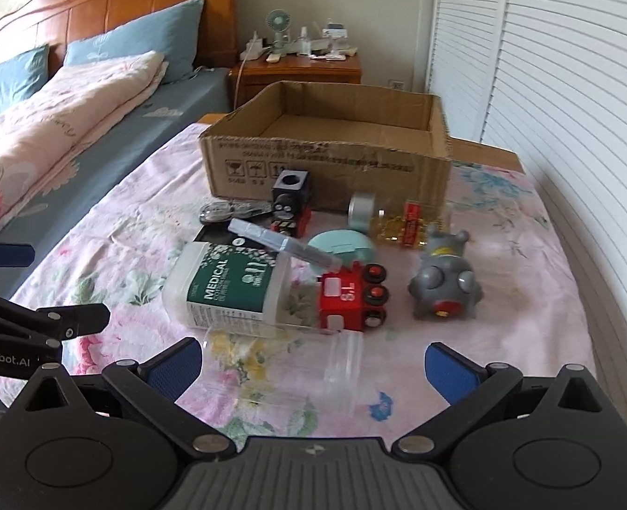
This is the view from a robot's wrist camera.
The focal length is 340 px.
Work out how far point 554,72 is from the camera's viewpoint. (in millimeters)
It's 445 mm away.
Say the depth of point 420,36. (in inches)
About 50.9 in from the camera.
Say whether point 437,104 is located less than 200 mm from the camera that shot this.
No.
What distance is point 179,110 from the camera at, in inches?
It's roughly 35.2 in from the lens.
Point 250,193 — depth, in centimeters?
Depth: 36.7 cm.
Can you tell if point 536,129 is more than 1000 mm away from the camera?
No.
